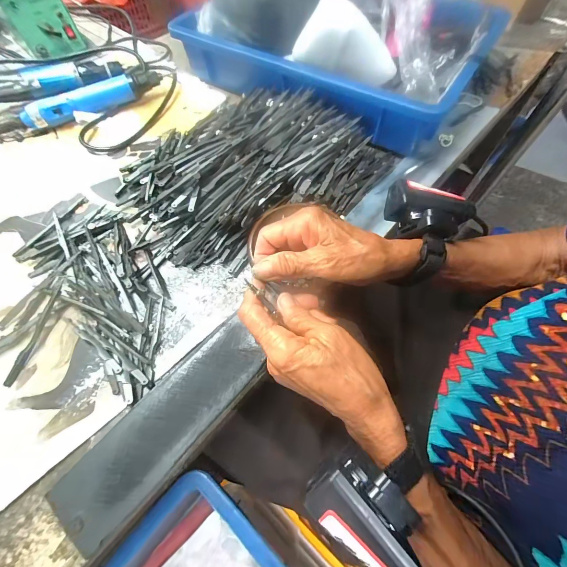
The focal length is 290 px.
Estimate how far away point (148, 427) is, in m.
0.247
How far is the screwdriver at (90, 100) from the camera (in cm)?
46.0
